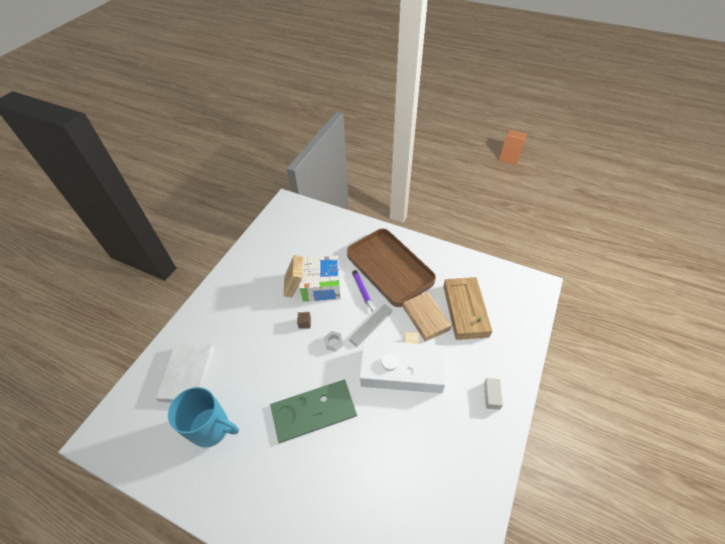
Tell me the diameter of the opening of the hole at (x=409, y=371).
about 0.02 m

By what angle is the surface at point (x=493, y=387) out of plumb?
about 90 degrees

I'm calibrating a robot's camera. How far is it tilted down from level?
about 53 degrees

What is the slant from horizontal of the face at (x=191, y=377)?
about 0 degrees

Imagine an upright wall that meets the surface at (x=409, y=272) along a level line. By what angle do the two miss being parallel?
about 90 degrees

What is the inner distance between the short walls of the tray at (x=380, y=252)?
about 0.22 m

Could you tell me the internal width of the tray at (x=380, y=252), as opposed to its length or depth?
about 0.13 m

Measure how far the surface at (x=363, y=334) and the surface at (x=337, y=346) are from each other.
about 0.06 m

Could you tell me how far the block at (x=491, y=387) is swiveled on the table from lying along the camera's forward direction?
about 7 degrees

